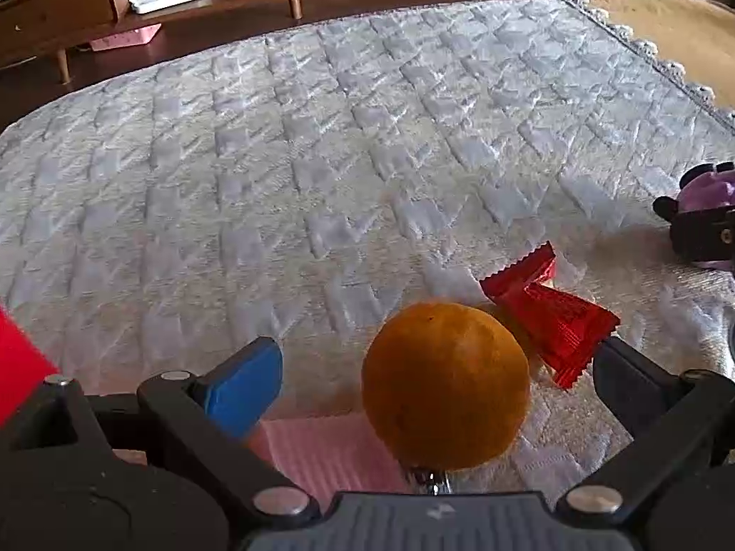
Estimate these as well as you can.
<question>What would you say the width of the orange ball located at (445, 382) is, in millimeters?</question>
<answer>50mm</answer>
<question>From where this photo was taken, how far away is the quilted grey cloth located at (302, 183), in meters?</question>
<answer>0.277m</answer>
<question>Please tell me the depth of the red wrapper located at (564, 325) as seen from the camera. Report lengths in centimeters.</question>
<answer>19.4cm</answer>
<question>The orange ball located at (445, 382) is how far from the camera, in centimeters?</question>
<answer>14.3cm</answer>
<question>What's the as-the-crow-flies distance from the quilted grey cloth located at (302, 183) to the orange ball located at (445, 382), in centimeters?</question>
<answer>16.6cm</answer>
